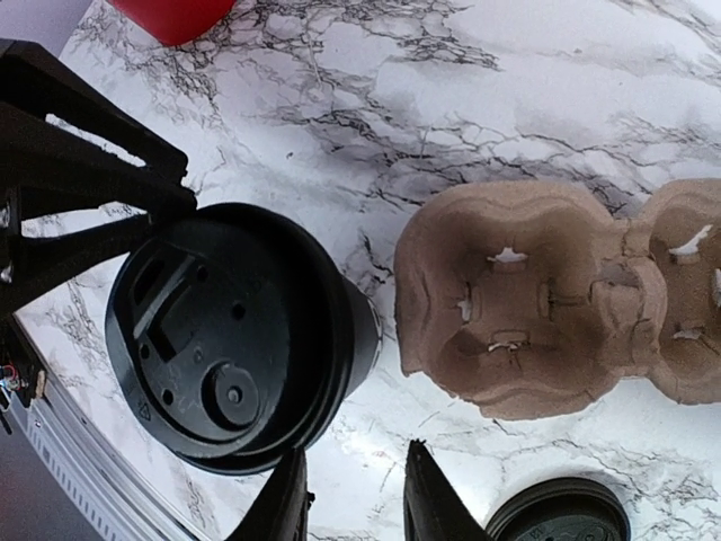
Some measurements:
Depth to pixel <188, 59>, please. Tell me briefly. Pixel <188, 59> has a depth from the camera of 284 mm.
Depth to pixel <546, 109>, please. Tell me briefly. Pixel <546, 109> has a depth from the camera of 196 mm.
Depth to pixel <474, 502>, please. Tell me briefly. Pixel <474, 502> has a depth from the camera of 185 mm.
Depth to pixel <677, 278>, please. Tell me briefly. Pixel <677, 278> has a depth from the camera of 161 mm.
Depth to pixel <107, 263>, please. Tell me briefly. Pixel <107, 263> has a depth from the camera of 285 mm.
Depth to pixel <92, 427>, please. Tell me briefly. Pixel <92, 427> has a depth from the camera of 278 mm.
